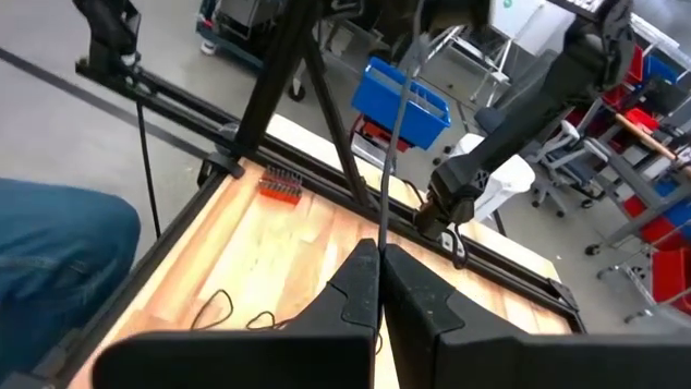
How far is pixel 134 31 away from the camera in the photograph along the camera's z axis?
1.714 ft

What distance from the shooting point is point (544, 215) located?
3.273 m

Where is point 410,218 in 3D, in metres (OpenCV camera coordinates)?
(0.126, 0.047, 0.683)

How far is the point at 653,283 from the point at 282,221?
321.3cm

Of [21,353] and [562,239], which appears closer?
[21,353]

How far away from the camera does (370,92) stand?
6.280 ft

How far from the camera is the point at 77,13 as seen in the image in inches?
75.75

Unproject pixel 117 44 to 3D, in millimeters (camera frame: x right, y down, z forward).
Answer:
(-333, -220, 512)

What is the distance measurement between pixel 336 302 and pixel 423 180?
8.153 feet

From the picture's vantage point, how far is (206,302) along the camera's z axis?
0.389 metres

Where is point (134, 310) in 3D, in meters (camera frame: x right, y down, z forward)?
(-0.210, 0.115, 0.349)

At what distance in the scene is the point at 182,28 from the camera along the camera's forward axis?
7.771ft

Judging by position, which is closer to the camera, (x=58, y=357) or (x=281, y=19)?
(x=58, y=357)

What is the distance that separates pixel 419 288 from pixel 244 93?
2281mm

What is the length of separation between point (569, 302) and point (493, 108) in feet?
7.817

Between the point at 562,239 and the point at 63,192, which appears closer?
the point at 63,192

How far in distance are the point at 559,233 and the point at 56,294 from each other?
351.5 cm

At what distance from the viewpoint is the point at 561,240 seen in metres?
3.048

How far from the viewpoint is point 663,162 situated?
2941 millimetres

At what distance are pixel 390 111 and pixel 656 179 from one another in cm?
264.6

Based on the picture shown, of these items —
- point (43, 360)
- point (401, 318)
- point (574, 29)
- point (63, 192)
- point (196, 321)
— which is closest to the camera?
point (401, 318)

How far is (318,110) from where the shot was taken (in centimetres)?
250.0

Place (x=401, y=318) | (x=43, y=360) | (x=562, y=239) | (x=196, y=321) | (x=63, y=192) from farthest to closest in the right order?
(x=562, y=239)
(x=63, y=192)
(x=196, y=321)
(x=43, y=360)
(x=401, y=318)
